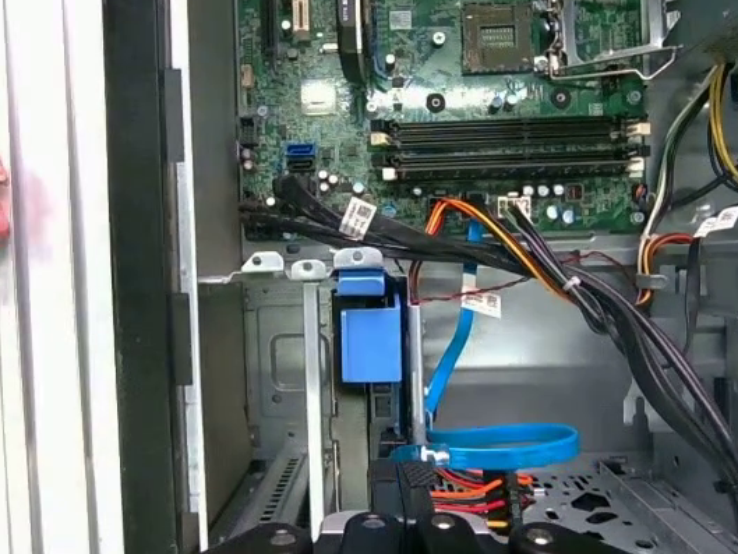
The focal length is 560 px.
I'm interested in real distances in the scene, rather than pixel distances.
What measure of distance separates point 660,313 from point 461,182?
5.23 inches

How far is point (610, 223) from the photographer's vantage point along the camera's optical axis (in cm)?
33.3

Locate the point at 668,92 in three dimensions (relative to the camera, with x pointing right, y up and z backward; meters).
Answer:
(0.184, 0.113, -0.339)

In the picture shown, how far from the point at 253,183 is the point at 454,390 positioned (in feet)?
0.59

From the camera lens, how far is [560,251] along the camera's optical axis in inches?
13.36

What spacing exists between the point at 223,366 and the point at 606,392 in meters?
0.24

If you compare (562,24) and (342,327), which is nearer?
(342,327)

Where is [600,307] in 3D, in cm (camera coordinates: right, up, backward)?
(11.5, -1.5, -27.5)

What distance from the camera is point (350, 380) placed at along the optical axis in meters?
0.20

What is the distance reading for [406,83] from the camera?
334 mm

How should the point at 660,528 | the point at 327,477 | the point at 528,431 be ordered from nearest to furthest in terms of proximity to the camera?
the point at 327,477
the point at 528,431
the point at 660,528

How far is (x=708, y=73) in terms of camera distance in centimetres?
32.8

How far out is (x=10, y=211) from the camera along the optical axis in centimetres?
36.0

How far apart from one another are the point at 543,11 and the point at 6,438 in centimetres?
43.9

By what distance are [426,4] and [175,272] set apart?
9.49 inches

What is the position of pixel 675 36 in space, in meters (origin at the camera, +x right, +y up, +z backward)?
(0.169, 0.132, -0.303)

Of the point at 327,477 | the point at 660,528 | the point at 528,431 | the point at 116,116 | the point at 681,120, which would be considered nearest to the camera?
the point at 116,116

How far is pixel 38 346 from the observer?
1.190 feet

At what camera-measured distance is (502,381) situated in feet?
1.16

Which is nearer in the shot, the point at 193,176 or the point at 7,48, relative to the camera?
the point at 193,176

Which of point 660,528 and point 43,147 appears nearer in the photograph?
point 660,528

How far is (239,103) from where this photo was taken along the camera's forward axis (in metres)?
0.34

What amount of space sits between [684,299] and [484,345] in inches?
4.62
